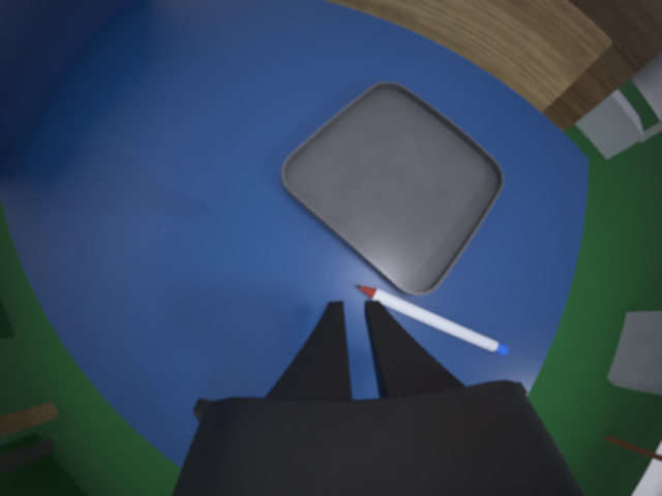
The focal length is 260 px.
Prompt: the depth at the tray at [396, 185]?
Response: About 20.3 cm

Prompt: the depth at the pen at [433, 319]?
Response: About 17.9 cm

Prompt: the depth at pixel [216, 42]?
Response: About 23.7 cm

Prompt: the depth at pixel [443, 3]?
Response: About 35.7 cm

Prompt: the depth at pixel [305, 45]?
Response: About 23.5 cm

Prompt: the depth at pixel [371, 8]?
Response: About 46.1 cm

